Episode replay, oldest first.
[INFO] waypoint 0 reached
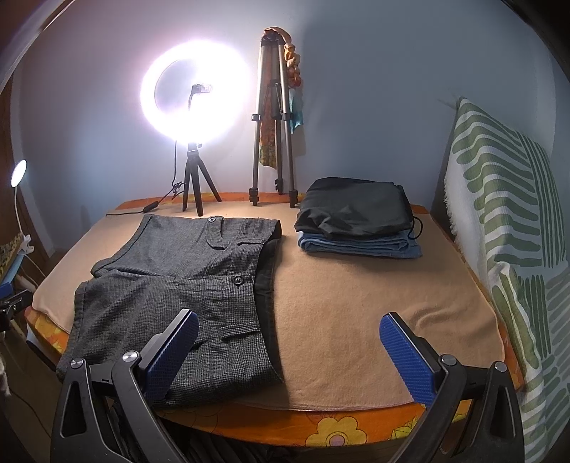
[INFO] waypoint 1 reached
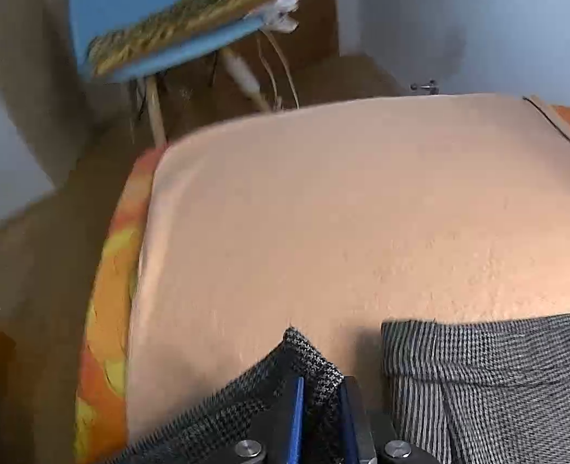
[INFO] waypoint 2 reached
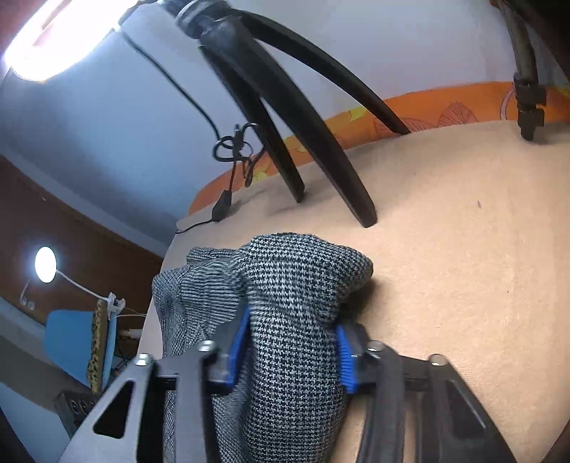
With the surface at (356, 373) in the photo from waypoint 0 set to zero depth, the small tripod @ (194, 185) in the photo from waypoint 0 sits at 29.0 centimeters.
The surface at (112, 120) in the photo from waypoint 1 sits 149.0 centimeters from the camera.
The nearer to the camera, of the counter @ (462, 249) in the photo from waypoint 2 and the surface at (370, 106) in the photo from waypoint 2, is the counter @ (462, 249) in the photo from waypoint 2.
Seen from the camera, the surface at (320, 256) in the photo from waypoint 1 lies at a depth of 20.5 centimeters.
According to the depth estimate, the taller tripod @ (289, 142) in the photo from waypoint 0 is 49.0 centimeters from the camera.
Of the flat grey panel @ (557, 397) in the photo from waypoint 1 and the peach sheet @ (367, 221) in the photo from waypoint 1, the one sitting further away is the peach sheet.
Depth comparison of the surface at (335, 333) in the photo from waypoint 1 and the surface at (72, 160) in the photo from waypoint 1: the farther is the surface at (72, 160) in the photo from waypoint 1.
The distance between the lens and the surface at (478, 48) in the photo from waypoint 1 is 58.0 centimeters.
